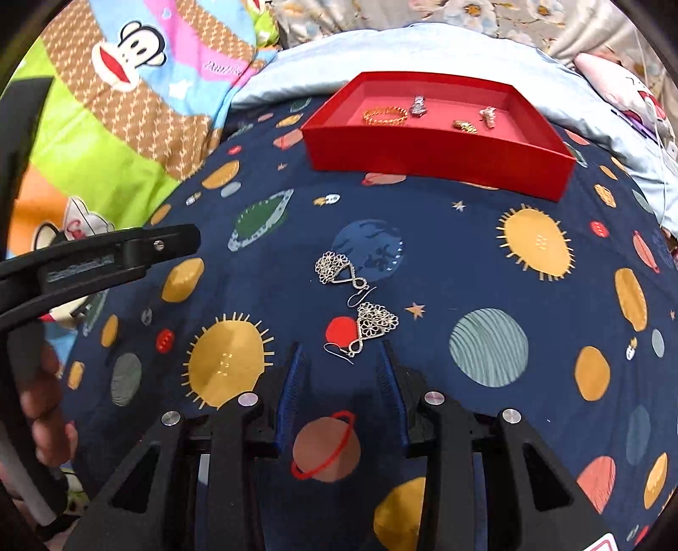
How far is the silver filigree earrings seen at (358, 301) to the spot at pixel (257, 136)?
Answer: 32.3 cm
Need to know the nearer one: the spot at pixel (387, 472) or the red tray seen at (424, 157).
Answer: the spot at pixel (387, 472)
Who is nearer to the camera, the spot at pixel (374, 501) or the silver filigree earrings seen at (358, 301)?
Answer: the spot at pixel (374, 501)
